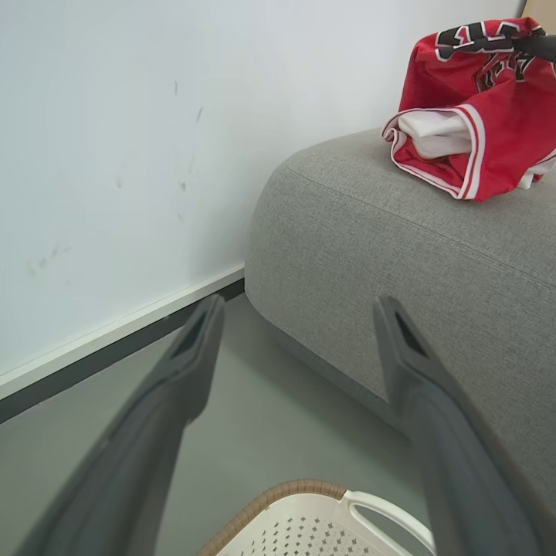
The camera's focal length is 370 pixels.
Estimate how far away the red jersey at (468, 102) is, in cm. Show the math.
Actual span ~ 18.2 cm
Opposite edges: (447, 30), (495, 195)
Apparent span = sqrt((495 - 447)**2 + (195 - 30)**2) = 172 px
Distance from the camera = focal length * actual span / apparent span = 370 * 18.2 / 172 = 39.2 cm
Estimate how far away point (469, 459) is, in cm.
6.7
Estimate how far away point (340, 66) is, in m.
0.649
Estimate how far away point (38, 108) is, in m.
0.347
